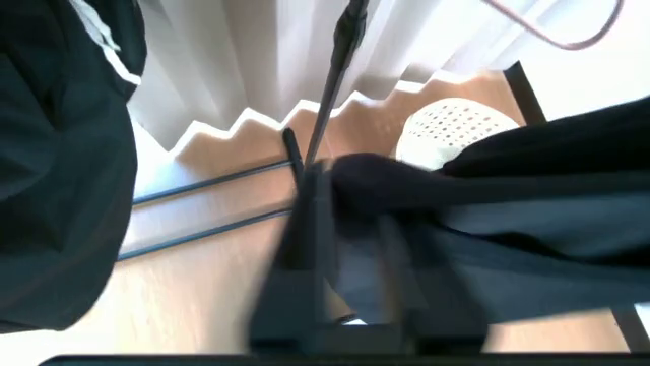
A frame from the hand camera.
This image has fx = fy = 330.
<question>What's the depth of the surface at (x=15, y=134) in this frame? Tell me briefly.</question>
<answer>From where the picture was taken, the surface at (x=15, y=134) is about 24.7 cm away.</answer>
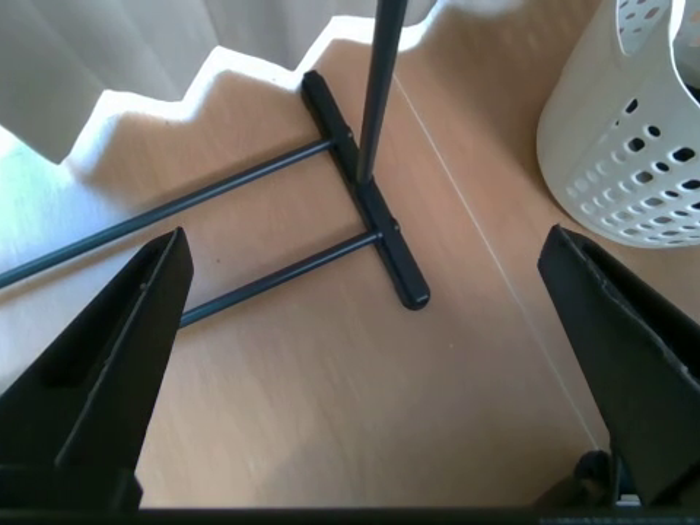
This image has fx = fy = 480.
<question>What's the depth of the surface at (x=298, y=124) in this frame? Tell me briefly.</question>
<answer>From where the picture was taken, the surface at (x=298, y=124) is about 72.6 cm away.</answer>
